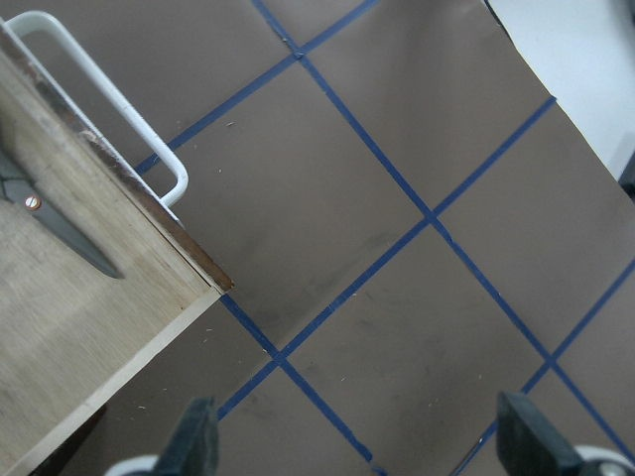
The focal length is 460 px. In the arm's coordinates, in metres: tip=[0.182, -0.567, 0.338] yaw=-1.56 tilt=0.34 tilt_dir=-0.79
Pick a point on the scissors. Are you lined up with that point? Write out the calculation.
Scissors: at (16, 187)
Spot straight below the gripper: (256, 335)
Gap right in the image ≈ -0.186 m
Gap up in the image ≈ 0.121 m
Image right, in the arm's axes = (cos(yaw), sin(yaw)) = (cos(-1.56), sin(-1.56)) = (0.011, -1.000)
Image up, in the arm's axes = (-sin(yaw), cos(yaw)) = (1.000, 0.011)
Move = gap right × image right + gap up × image up = -0.186 × (0.011, -1.000) + 0.121 × (1.000, 0.011) = (0.119, 0.187) m
Goal = tip + move = (0.182, -0.567) + (0.119, 0.187) = (0.301, -0.380) m
Length of the move = √(0.119² + 0.187²) = 0.222 m
Lined up (within 0.02 m)? 0.222 ≥ 0.02, so no
